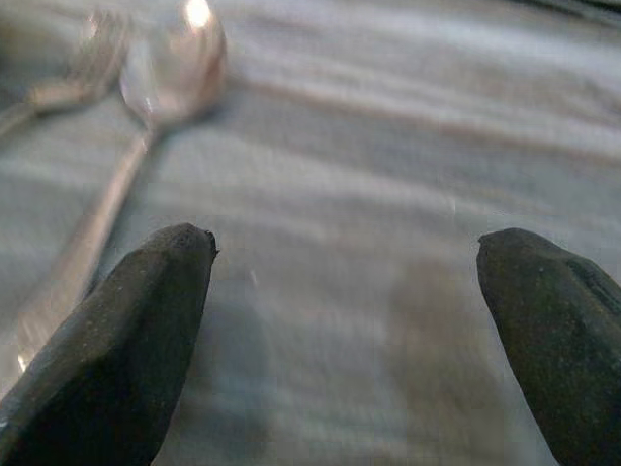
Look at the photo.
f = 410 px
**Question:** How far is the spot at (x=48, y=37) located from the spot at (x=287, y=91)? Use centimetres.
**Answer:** About 10 centimetres apart.

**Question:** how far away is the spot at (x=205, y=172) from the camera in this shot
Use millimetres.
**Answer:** The camera is 131 millimetres from the spot at (x=205, y=172).

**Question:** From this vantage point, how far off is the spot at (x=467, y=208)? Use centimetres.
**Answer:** 13 centimetres or so.

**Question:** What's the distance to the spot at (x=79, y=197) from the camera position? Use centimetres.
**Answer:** Roughly 12 centimetres.

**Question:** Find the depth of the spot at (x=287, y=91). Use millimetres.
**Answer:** Depth: 157 millimetres.

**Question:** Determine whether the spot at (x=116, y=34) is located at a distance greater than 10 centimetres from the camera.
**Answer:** Yes.

